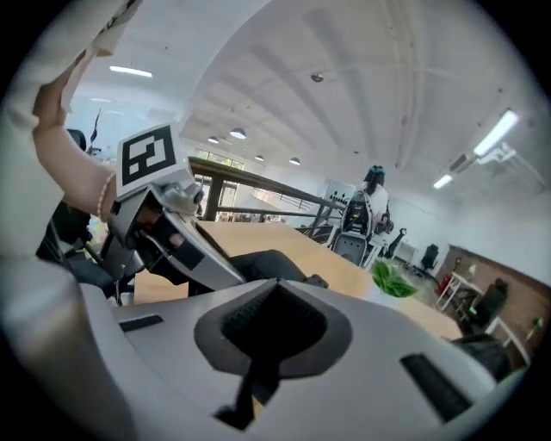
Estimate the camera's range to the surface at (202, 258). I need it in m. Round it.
0.1 metres.
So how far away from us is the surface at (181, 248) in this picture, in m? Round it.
0.1 metres.
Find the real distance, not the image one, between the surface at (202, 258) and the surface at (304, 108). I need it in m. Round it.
5.0 metres.
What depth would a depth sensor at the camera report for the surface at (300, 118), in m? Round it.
4.1 metres.
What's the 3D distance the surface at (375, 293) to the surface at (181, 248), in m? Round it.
0.4 metres.
